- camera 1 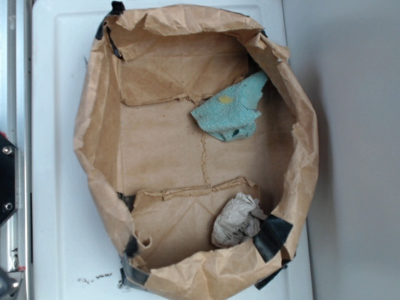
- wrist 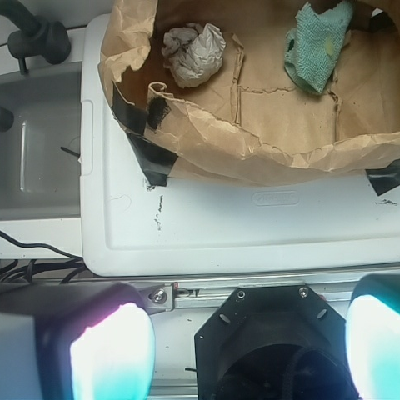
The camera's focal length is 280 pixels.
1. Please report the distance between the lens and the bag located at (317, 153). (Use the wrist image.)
around 6.0 inches
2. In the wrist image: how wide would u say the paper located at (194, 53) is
around 2.5 inches
